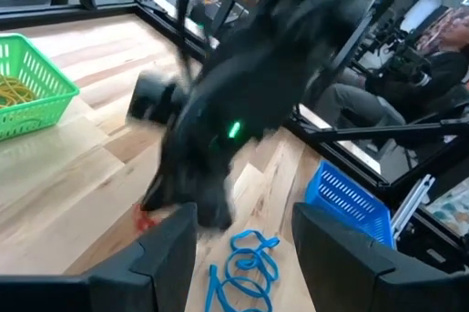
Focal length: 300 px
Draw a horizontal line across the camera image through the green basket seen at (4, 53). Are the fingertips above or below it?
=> Below
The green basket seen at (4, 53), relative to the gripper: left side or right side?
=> Left
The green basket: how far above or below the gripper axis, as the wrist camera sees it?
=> Up: 63mm
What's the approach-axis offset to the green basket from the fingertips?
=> ~278mm
